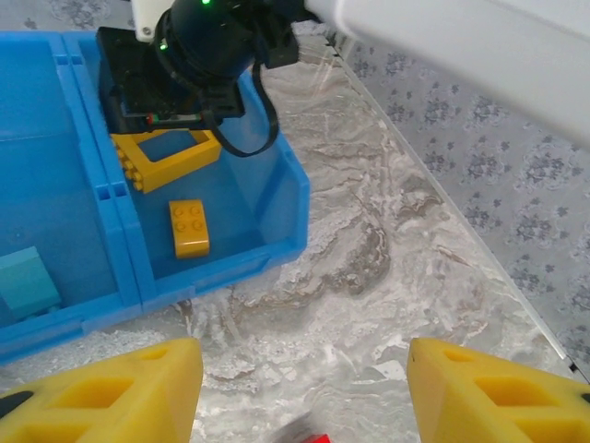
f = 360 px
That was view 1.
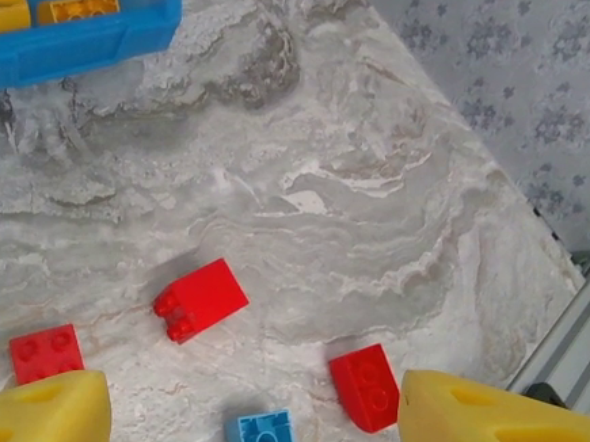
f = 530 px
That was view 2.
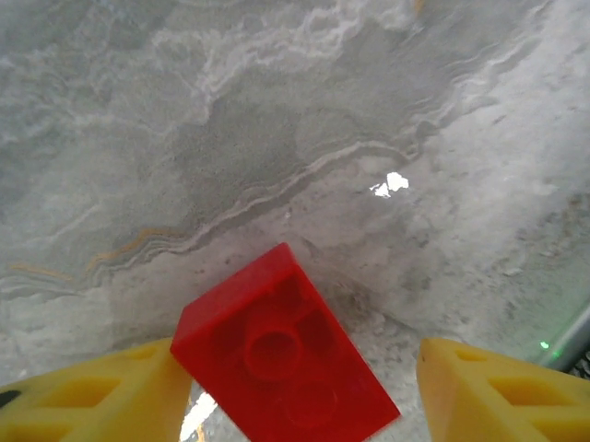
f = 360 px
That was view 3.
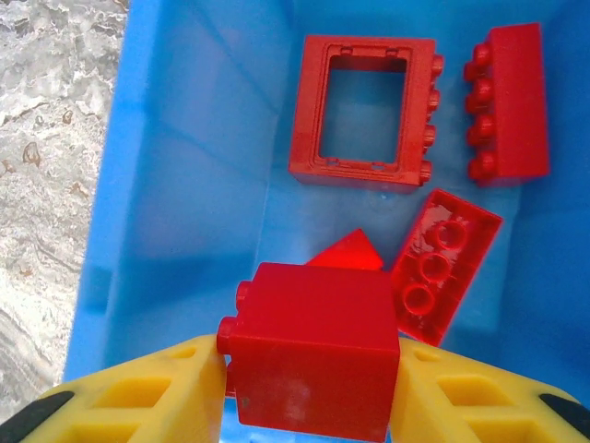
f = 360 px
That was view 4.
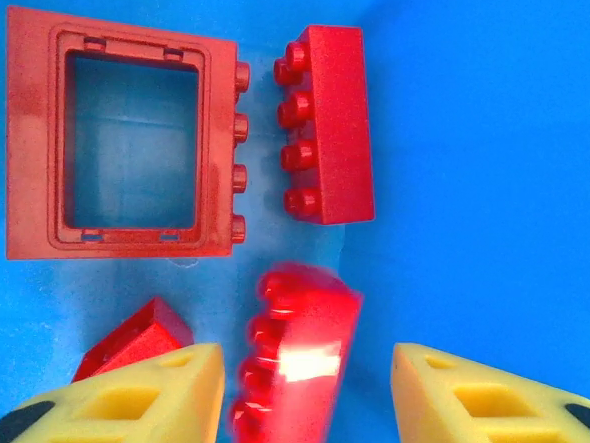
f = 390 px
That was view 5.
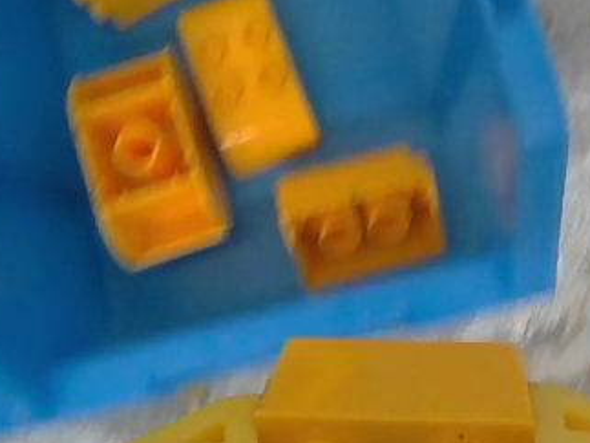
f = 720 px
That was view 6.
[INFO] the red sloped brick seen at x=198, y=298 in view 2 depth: 295 mm
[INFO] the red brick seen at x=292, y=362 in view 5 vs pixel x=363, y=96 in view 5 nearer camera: The red brick seen at x=292, y=362 in view 5
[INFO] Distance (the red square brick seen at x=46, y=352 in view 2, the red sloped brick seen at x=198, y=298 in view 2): 82 mm
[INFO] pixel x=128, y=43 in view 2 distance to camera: 332 mm
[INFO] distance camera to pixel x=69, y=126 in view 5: 111 mm
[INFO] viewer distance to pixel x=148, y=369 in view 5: 76 mm
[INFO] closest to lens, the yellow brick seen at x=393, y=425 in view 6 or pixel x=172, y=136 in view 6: The yellow brick seen at x=393, y=425 in view 6
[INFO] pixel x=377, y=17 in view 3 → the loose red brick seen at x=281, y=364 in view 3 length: 86 mm
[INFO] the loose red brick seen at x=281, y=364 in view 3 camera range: 79 mm
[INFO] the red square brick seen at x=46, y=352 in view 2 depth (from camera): 258 mm
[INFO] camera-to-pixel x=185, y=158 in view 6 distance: 225 mm
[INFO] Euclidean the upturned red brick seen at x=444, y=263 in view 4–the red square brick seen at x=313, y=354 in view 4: 100 mm
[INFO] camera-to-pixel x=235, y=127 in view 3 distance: 89 mm
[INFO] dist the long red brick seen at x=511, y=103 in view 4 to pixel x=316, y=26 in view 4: 107 mm
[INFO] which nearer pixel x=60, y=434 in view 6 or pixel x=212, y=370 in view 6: Pixel x=212, y=370 in view 6
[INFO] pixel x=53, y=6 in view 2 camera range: 322 mm
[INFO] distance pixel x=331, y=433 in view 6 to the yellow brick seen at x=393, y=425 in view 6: 6 mm
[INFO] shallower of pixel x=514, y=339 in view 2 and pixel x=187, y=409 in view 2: Pixel x=187, y=409 in view 2
